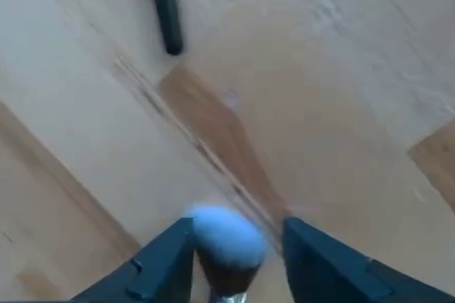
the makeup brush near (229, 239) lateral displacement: left 5 millimeters
